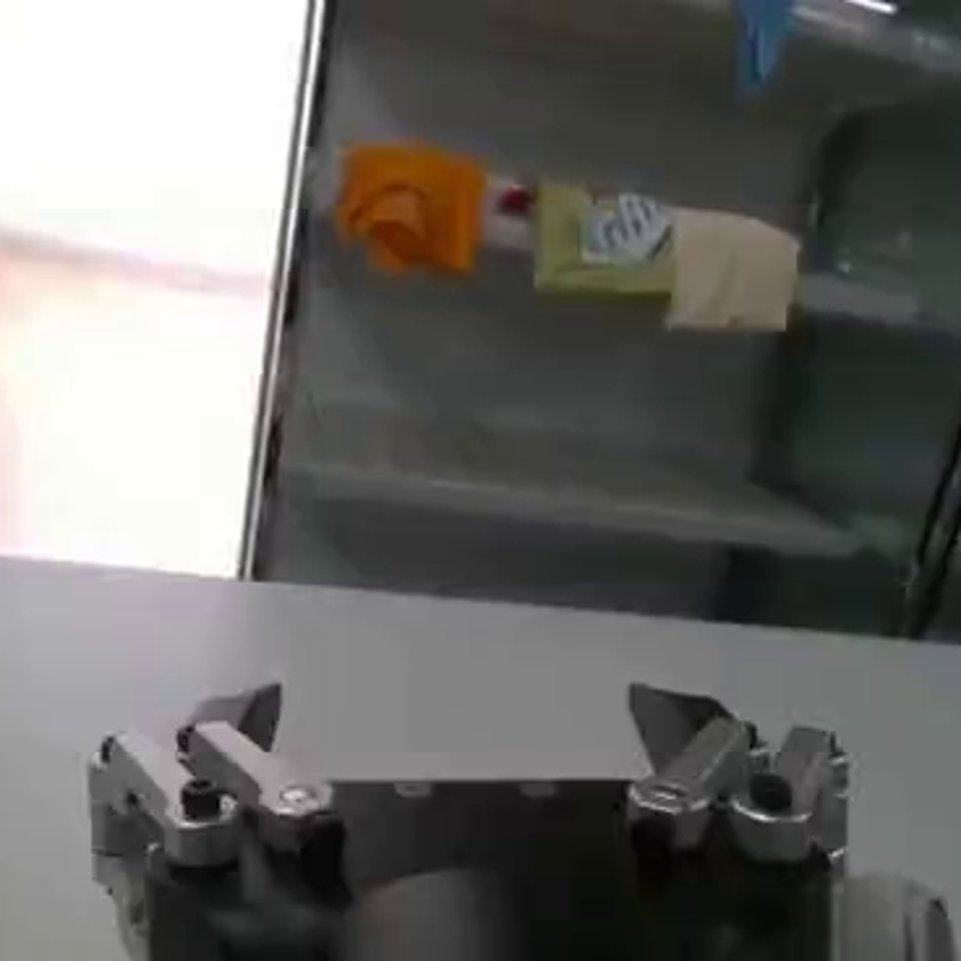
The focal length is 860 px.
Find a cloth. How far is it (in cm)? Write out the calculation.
Location: (413, 189)
Edges: (341, 203), (481, 217)
Apparent size = sqrt((481 - 341)**2 + (217 - 203)**2) = 141 px
True size ~ 18.0 cm
Distance = focal length * true size / apparent size = 860 * 18.0 / 141 = 109.8 cm
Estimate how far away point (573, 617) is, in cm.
67.1
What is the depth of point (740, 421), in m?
1.656
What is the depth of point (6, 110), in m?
1.539
